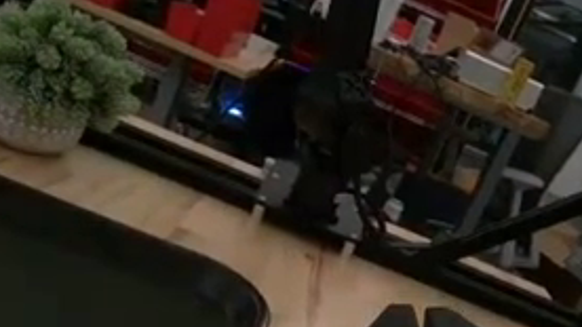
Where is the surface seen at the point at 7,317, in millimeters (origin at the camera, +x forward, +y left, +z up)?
(428, 171, -95)

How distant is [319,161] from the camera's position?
2.533ft

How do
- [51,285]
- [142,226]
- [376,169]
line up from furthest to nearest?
[376,169], [142,226], [51,285]

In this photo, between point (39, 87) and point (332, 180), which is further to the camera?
point (332, 180)

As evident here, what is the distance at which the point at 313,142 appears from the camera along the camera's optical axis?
762mm

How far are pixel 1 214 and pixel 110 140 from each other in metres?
0.260

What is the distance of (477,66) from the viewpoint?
2576 millimetres

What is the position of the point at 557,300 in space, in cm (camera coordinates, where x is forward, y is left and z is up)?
(87.7, -36.0, -18.5)

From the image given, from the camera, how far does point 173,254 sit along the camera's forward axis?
55.0 centimetres

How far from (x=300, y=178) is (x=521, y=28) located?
5.008 meters

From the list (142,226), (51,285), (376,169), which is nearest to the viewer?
(51,285)

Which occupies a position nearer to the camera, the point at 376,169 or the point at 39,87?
the point at 39,87

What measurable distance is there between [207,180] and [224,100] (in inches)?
97.85

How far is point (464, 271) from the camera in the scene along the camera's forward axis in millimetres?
833

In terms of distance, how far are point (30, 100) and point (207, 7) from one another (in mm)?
2054

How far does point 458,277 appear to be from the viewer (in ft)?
2.631

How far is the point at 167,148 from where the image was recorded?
2.769ft

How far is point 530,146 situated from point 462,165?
19.89 inches

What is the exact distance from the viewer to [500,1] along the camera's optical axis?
5.305 metres

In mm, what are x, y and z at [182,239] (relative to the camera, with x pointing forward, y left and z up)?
(648, 100, -72)

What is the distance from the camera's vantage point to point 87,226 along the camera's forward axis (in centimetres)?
55.2

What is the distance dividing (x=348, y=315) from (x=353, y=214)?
0.187 m

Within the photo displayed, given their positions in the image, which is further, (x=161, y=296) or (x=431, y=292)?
(x=431, y=292)
